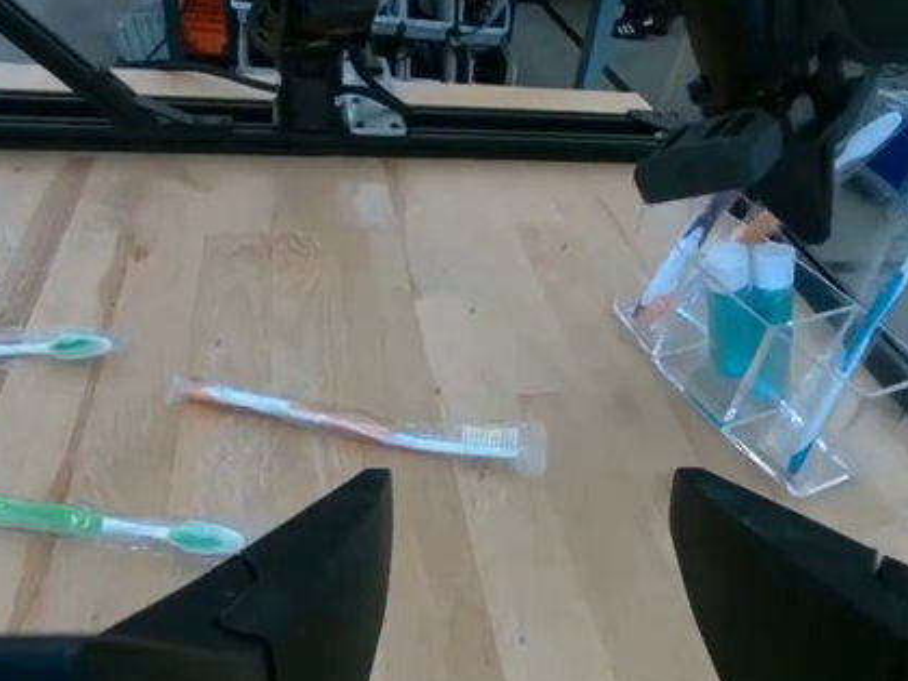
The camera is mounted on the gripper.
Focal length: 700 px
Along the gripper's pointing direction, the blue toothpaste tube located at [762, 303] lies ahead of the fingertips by 283 millimeters.
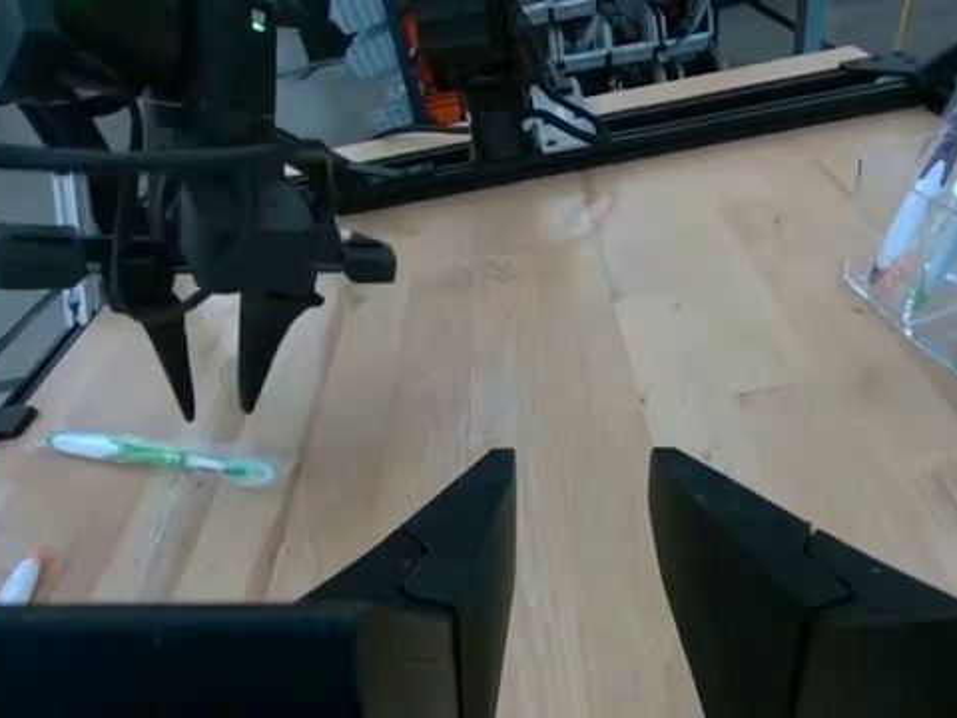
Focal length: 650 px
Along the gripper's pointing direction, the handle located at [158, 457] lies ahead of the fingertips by 236 millimeters.
